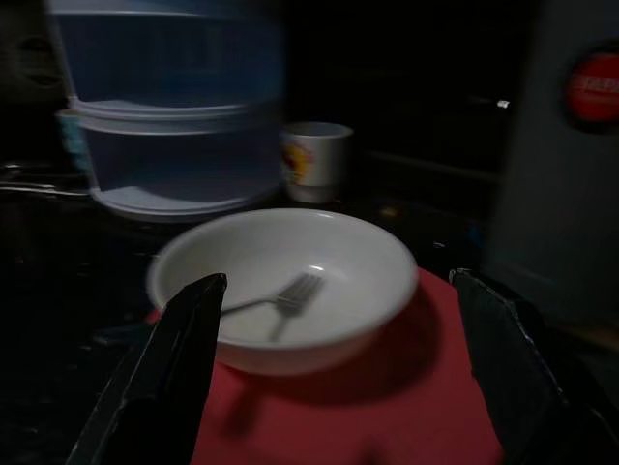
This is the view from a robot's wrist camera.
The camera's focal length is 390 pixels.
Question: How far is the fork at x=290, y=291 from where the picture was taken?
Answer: 26.5 cm, roughly.

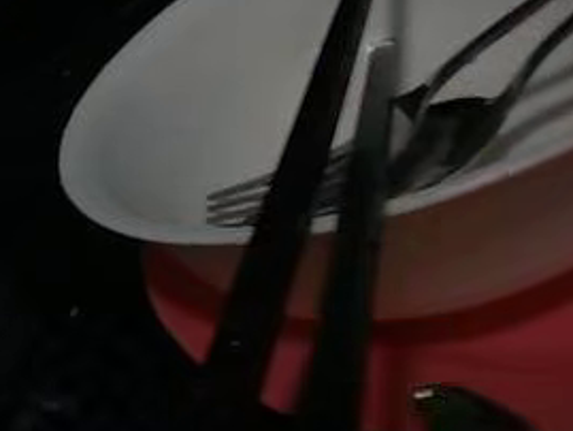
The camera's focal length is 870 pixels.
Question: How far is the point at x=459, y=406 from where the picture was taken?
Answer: 9.6 cm, roughly.

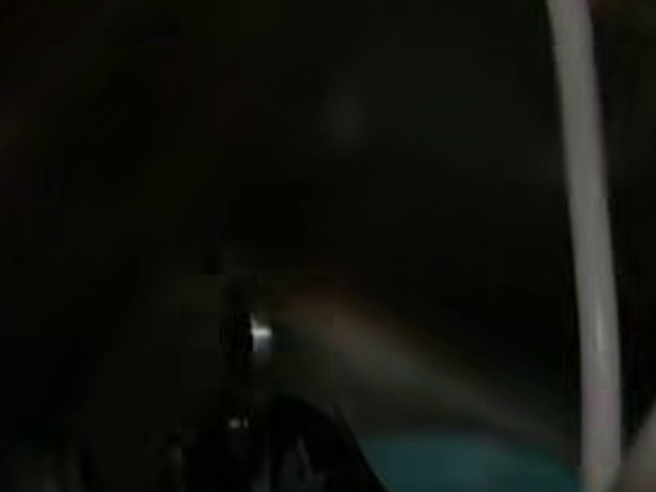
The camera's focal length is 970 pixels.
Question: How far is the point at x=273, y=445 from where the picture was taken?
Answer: 9.1 cm, roughly.

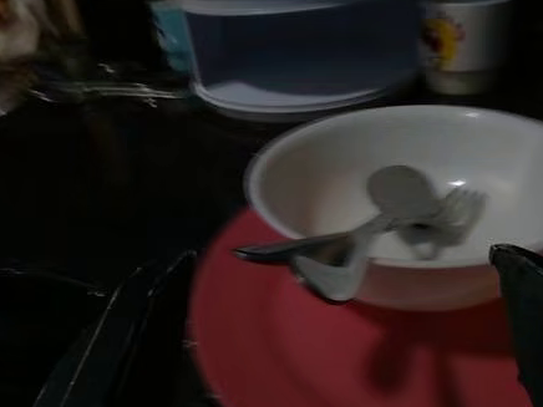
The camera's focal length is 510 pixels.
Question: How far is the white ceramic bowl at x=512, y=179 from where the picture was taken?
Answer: 24.7 cm, roughly.

